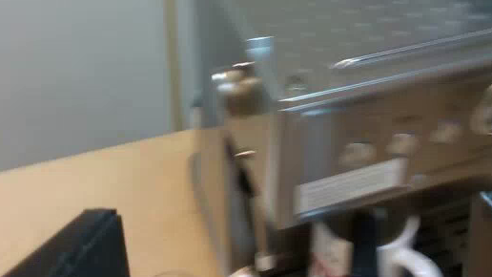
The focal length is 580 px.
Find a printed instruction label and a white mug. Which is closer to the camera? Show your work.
Printed instruction label: pixel (359, 182), depth ~ 35.7 cm
White mug: pixel (398, 256), depth ~ 45.0 cm
Compare the depths: 35.7 < 45.0
Closer to the camera: printed instruction label
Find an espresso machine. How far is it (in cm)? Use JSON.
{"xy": [387, 37], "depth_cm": 35.0}
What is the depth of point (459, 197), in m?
0.603
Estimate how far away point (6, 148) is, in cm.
106.6
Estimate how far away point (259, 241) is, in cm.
49.7
